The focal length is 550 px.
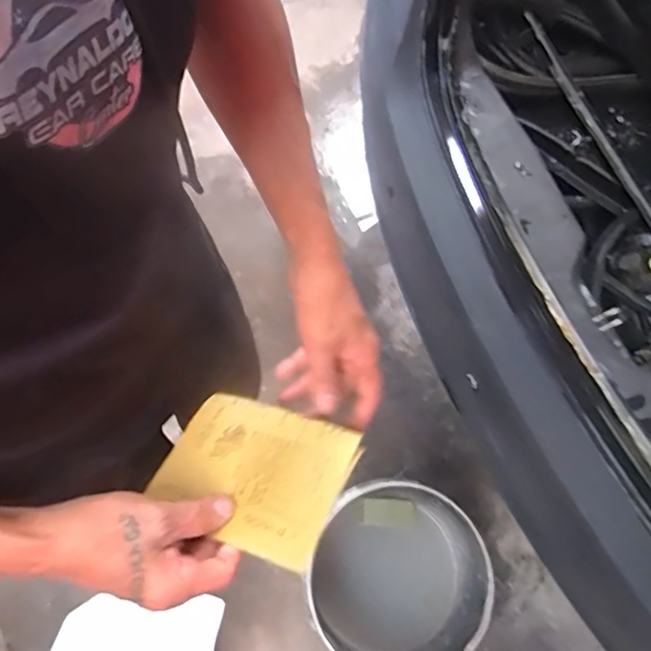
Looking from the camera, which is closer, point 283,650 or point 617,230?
point 617,230

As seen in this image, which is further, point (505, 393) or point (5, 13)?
point (505, 393)

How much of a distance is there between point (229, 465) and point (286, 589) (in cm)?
88.1

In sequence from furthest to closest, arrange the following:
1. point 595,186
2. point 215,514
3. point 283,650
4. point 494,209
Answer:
point 283,650 > point 595,186 > point 494,209 > point 215,514

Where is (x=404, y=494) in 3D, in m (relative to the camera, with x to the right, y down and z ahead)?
(0.153, 0.327, 1.066)

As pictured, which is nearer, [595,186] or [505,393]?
[505,393]

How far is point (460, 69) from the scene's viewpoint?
79.9cm

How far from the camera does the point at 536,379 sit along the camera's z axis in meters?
0.695

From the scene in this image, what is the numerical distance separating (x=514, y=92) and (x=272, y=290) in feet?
2.625

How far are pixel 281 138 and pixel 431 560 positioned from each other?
2.814 feet

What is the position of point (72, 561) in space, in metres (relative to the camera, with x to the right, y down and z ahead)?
(-0.159, 0.148, 0.345)

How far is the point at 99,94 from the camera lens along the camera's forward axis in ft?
0.757

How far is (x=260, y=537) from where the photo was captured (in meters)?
0.398

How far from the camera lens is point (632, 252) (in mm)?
799

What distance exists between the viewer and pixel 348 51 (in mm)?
1721

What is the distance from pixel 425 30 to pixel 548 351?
0.497m

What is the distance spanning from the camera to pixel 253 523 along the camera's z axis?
15.93 inches

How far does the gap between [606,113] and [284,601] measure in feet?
3.649

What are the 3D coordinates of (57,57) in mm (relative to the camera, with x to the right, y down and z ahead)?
(-101, -101, 207)

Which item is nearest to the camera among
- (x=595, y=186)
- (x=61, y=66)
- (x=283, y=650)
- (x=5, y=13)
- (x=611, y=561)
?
(x=5, y=13)

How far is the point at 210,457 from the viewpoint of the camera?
0.437 m

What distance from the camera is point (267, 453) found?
439 millimetres

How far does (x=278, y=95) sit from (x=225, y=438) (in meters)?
0.271
